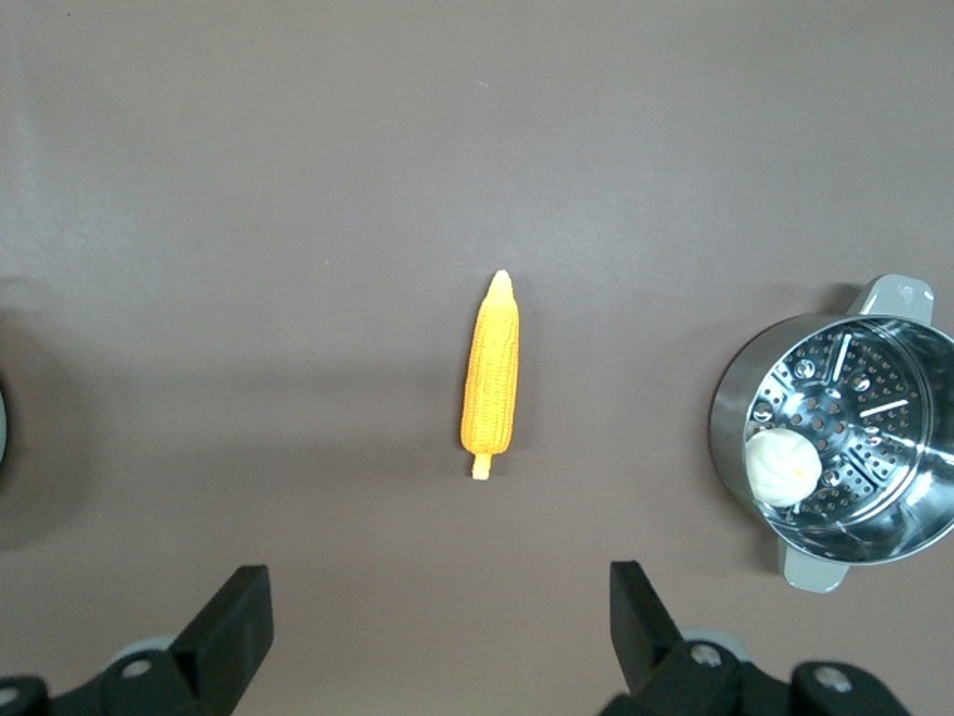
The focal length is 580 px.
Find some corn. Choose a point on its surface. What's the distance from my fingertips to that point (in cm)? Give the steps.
Where the fingertips would meet: pixel (442, 570), depth ~ 16.4 cm
Corn: pixel (492, 375), depth ~ 54.9 cm
Forward = object depth - fingertip depth = 54.9 - 16.4 = 38.5 cm
Right of the fingertips ~ 2.2 cm
Down from the fingertips ~ -4.6 cm
Distance = sqrt(forward**2 + right**2 + down**2) = sqrt(38.5**2 + 2.2**2 + (-4.6)**2) = 38.8 cm
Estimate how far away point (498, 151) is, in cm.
57.4
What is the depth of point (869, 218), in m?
0.58
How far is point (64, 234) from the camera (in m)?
0.58
